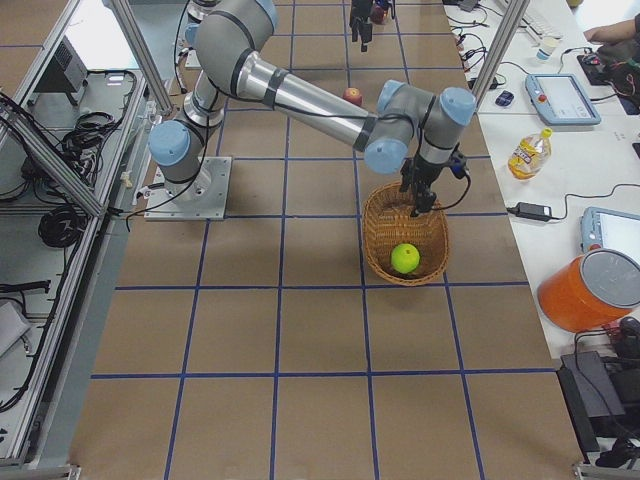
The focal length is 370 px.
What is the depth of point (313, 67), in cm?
155.4
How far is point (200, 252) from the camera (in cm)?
112.2
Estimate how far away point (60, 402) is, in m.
1.67
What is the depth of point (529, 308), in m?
1.03
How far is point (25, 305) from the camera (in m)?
1.71
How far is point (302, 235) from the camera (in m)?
1.15
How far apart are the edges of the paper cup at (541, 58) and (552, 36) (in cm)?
11.6
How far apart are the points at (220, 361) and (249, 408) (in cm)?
14.1
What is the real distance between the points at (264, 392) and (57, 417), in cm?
131.5
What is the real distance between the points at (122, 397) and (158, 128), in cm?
71.7
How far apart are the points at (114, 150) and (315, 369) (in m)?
1.93
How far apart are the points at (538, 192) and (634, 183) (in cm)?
36.5
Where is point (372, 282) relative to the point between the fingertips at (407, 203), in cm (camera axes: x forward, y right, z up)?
6.4, -8.6, -22.4
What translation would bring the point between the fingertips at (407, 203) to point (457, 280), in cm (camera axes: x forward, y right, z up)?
6.6, 16.1, -21.8
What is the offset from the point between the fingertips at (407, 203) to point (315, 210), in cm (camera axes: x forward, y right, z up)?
19.0, -25.3, -0.7
